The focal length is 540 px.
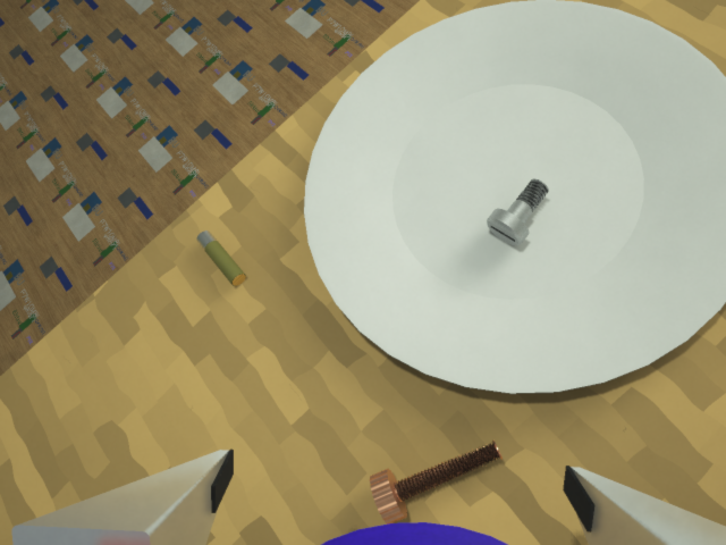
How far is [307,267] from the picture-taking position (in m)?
0.336

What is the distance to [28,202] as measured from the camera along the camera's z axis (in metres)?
1.409

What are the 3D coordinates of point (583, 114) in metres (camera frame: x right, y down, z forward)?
(0.131, -0.094, 0.321)

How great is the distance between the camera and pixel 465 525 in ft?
0.867

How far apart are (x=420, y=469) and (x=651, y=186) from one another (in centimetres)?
19.6

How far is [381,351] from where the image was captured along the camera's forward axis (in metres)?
0.306

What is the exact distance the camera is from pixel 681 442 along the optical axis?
9.98 inches

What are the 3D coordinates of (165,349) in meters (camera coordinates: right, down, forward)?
(-0.125, 0.048, 0.342)

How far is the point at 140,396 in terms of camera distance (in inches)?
13.17

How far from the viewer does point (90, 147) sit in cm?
142.4

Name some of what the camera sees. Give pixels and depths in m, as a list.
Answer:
- plate [474, 152]: 0.330 m
- bolt [396, 493]: 0.262 m
- battery [221, 258]: 0.342 m

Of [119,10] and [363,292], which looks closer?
[363,292]

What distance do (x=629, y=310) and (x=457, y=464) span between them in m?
0.114

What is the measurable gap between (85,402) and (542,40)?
0.366 metres

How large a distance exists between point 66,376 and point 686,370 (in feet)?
1.191

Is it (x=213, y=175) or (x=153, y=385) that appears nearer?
(x=153, y=385)

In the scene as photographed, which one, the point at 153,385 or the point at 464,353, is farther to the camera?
the point at 153,385

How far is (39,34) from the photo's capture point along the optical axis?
64.99 inches
